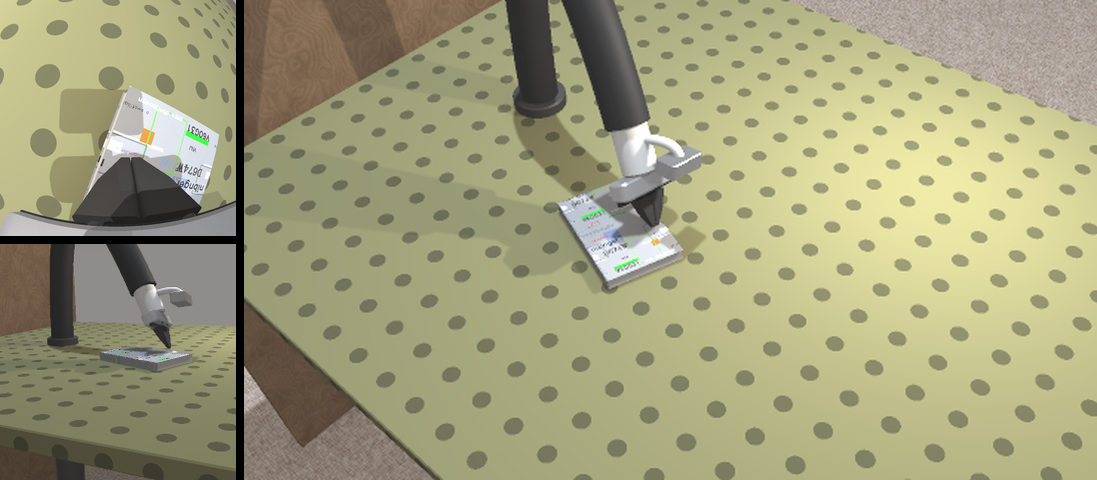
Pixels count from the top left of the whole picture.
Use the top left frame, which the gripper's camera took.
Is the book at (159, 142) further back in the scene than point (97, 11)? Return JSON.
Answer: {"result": false}
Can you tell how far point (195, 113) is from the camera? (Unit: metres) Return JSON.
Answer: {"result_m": 0.147}
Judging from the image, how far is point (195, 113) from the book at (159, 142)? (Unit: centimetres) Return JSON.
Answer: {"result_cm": 7.1}
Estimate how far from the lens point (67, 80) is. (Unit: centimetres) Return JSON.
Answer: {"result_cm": 11.5}
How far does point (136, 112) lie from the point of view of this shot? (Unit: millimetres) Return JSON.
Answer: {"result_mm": 108}
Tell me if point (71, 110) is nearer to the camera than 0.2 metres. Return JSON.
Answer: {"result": true}
